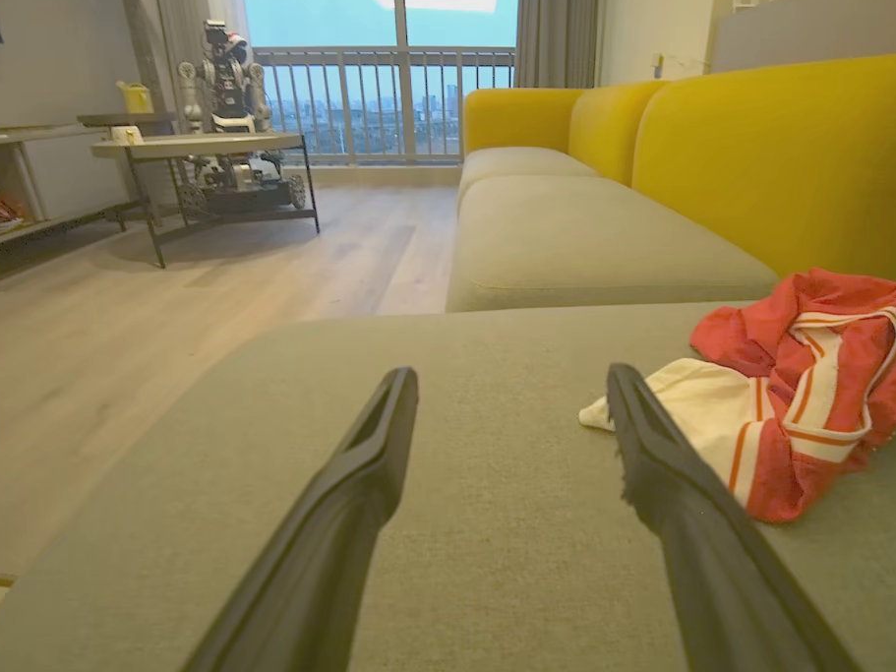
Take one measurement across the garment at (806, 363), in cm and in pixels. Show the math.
True span ≈ 14.0 cm
Endpoints: (765, 299), (867, 458)
Span in pixels = √((867 − 765)² + (458 − 299)²) = 189 px
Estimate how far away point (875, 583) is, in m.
0.238
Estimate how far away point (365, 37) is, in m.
3.531
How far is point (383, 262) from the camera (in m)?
1.931
